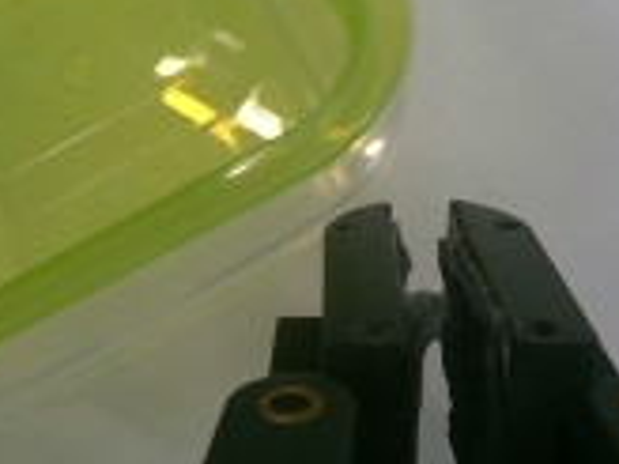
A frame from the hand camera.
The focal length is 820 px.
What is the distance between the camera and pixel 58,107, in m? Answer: Roughly 0.180 m.
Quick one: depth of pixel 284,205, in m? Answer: Roughly 0.155 m.
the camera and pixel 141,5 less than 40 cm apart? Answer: Yes.
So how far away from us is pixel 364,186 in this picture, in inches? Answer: Roughly 5.9 in.
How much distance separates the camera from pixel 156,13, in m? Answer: Roughly 0.182 m.
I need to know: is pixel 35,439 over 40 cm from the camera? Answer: No.
